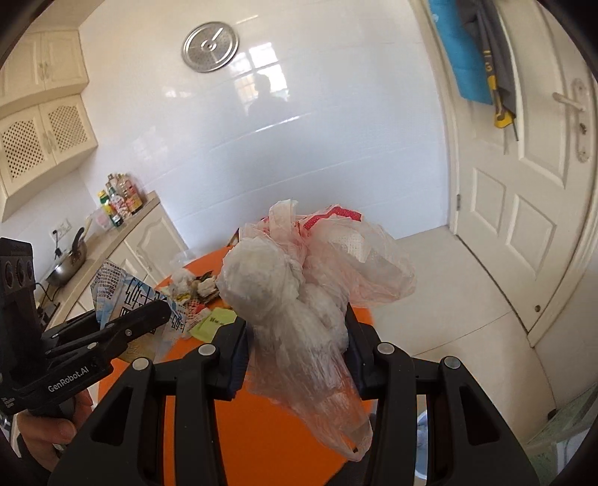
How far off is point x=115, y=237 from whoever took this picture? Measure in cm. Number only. 87.9
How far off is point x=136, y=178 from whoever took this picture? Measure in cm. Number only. 116.2
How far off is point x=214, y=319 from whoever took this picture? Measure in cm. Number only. 36.6
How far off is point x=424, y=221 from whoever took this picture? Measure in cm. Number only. 136.9
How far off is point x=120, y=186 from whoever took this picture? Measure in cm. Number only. 104.6
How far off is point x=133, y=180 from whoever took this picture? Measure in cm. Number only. 116.7
